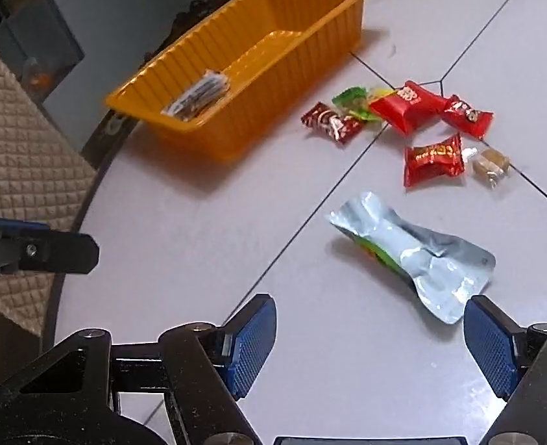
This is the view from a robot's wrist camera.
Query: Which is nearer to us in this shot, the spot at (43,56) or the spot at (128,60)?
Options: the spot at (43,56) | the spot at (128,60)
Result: the spot at (43,56)
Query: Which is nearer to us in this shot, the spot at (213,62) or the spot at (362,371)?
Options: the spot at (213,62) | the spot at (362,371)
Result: the spot at (362,371)
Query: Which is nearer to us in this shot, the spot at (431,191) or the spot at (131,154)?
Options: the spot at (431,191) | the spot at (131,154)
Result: the spot at (431,191)
